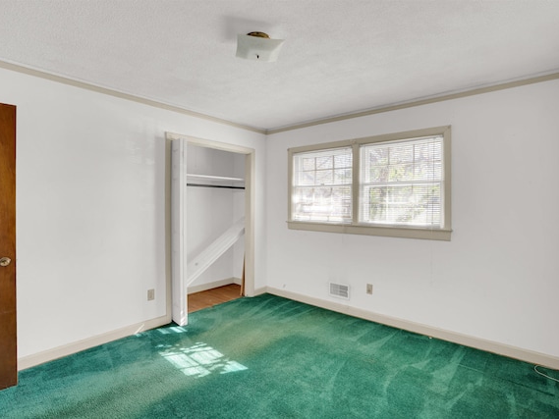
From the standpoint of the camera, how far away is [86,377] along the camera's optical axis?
2.60 m

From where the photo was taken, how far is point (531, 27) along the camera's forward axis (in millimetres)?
2020

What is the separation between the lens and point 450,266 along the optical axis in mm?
3223

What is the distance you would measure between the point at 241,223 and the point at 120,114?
2525 millimetres

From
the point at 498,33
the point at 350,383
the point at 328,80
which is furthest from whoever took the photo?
the point at 328,80

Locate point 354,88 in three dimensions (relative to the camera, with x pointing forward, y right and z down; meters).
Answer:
(3.15, 0.74, -1.19)

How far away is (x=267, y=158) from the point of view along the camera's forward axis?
498cm

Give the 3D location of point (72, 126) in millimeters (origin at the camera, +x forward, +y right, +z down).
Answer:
(2965, -1884, -761)

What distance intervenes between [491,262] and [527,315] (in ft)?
1.70

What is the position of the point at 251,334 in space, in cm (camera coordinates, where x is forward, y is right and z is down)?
(344, -30, 134)

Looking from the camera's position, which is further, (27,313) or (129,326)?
(129,326)

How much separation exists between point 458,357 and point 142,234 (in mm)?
3344

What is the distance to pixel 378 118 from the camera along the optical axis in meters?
3.75

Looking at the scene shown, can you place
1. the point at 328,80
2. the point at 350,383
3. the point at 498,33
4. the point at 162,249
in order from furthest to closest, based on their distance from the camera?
1. the point at 162,249
2. the point at 328,80
3. the point at 350,383
4. the point at 498,33

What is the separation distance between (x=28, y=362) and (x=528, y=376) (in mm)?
4115

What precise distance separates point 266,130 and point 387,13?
125 inches

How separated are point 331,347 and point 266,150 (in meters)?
3.03

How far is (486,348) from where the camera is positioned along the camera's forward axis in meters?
2.99

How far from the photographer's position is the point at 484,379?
8.31ft

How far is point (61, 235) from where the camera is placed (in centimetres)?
291

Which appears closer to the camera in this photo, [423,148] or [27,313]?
[27,313]

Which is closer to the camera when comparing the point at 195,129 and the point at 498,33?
the point at 498,33

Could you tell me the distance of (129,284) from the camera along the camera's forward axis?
3406 millimetres
